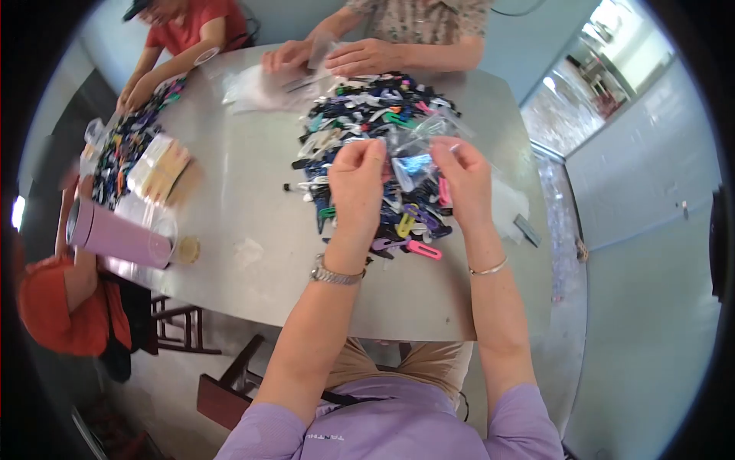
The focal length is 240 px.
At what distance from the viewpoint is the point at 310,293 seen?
0.258m

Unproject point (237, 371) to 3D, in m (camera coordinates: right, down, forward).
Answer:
(-0.412, 0.399, 0.558)

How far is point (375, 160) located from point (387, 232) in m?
0.116

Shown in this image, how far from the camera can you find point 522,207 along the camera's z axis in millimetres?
382

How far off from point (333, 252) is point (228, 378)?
0.654m

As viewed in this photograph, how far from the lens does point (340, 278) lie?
262 millimetres

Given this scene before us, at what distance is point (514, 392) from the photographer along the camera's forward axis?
196mm

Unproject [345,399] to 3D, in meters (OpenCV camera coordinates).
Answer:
(-0.047, 0.292, 0.363)

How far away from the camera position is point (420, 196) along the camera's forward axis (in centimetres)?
36.6

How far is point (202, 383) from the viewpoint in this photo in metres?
0.491

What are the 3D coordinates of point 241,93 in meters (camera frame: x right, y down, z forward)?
(-0.296, -0.338, 0.393)

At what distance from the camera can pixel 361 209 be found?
0.245m

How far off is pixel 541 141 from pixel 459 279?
223.6 cm

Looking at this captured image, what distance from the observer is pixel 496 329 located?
0.879 ft

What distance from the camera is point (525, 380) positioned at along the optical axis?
21.8 centimetres

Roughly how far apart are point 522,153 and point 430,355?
519mm
